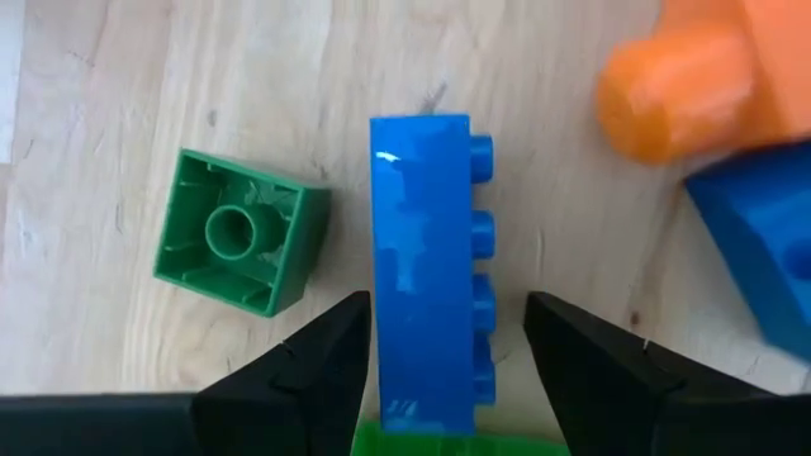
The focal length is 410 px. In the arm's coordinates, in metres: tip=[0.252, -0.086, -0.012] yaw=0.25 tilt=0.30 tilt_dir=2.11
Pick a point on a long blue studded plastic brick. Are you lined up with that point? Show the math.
Long blue studded plastic brick: at (430, 267)
Where the gripper would land: (447, 303)
Offset right in the image ≈ -0.004 m
Offset up in the image ≈ 0.013 m
Image right, in the arm's axes = (cos(yaw), sin(yaw)) = (cos(0.25), sin(0.25)) = (0.969, 0.247)
Image up, in the arm's axes = (-sin(yaw), cos(yaw)) = (-0.247, 0.969)
Move = offset right * image right + offset up * image up = -0.004 * (0.969, 0.247) + 0.013 * (-0.247, 0.969) = (-0.007, 0.012) m
Target = tip + move = (0.252, -0.086) + (-0.007, 0.012) = (0.245, -0.074) m
Length of the move = sqrt((-0.007)^2 + 0.012^2) = 0.014 m
Lined up (within 0.02 m)? 0.014 < 0.02, so yes
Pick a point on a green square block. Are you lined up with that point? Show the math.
Green square block: at (235, 231)
Where the gripper would land: (447, 303)
Offset right in the image ≈ -0.053 m
Offset up in the image ≈ 0.020 m
Image right, in the arm's axes = (cos(yaw), sin(yaw)) = (cos(0.25), sin(0.25)) = (0.969, 0.247)
Image up, in the arm's axes = (-sin(yaw), cos(yaw)) = (-0.247, 0.969)
Move = offset right * image right + offset up * image up = -0.053 * (0.969, 0.247) + 0.020 * (-0.247, 0.969) = (-0.056, 0.006) m
Target = tip + move = (0.252, -0.086) + (-0.056, 0.006) = (0.196, -0.080) m
Length of the move = sqrt((-0.056)^2 + 0.006^2) = 0.056 m
Lined up (within 0.02 m)? 0.056 >= 0.02, so no
